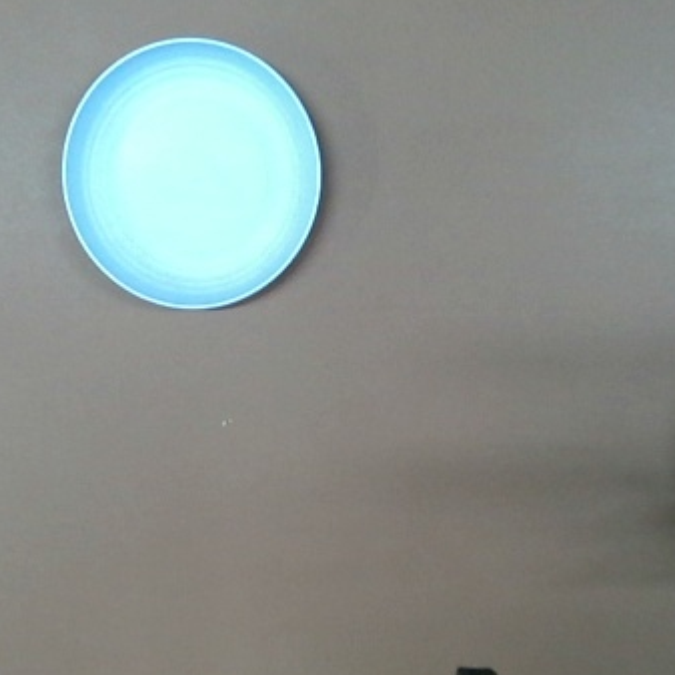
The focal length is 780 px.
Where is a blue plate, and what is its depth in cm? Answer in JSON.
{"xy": [193, 173], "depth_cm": 60.4}
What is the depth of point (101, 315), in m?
0.64
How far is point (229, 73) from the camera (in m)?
0.58
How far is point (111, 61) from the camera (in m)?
0.60
